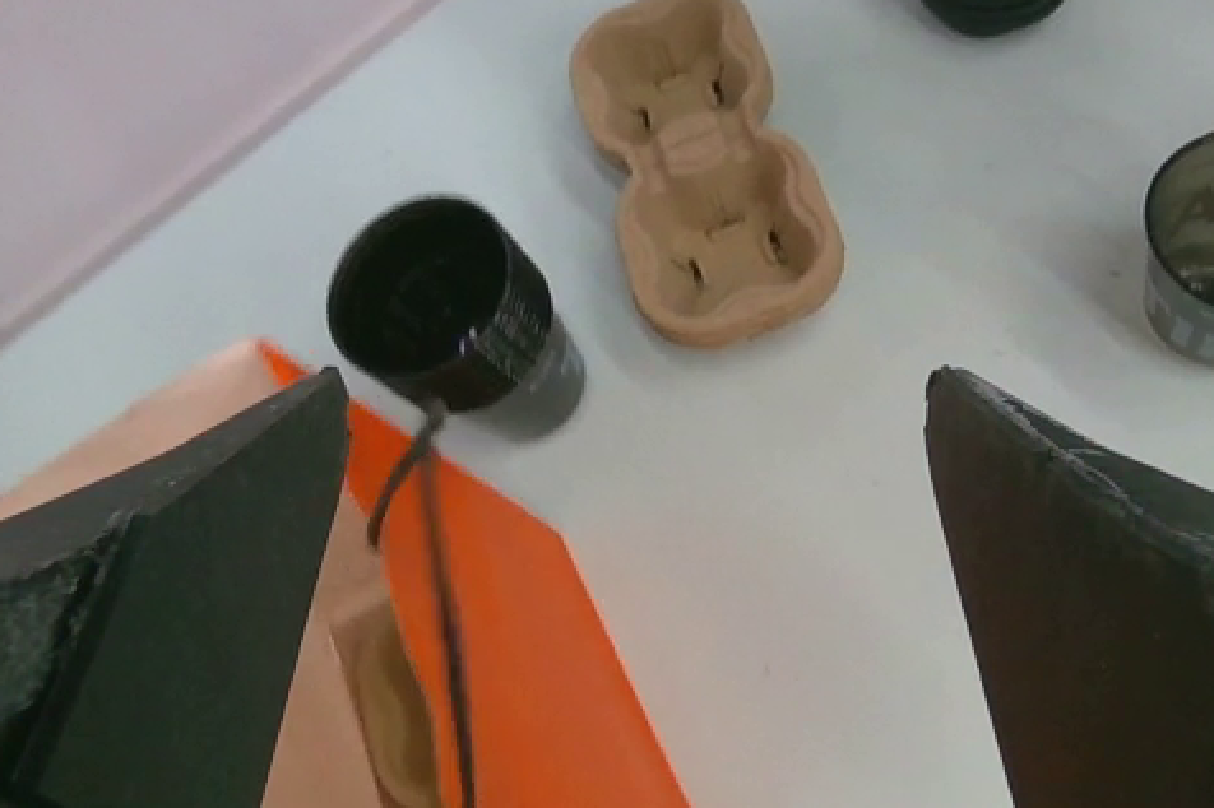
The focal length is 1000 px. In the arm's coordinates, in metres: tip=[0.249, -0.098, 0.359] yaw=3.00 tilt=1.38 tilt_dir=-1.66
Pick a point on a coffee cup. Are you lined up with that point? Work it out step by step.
Coffee cup: at (445, 312)
Where the gripper would land if lowered straight down: (864, 667)
Gap right in the image ≈ -0.180 m
Gap up in the image ≈ 0.165 m
Image right, in the arm's axes = (cos(yaw), sin(yaw)) = (cos(3.00), sin(3.00)) = (-0.990, 0.141)
Image up, in the arm's axes = (-sin(yaw), cos(yaw)) = (-0.141, -0.990)
Move = gap right × image right + gap up × image up = -0.180 × (-0.990, 0.141) + 0.165 × (-0.141, -0.990) = (0.155, -0.189) m
Target = tip + move = (0.249, -0.098) + (0.155, -0.189) = (0.404, -0.287) m
Distance to move = √(0.155² + (-0.189)²) = 0.244 m
Lined up (within 0.02 m)? 0.244 ≥ 0.02, so no
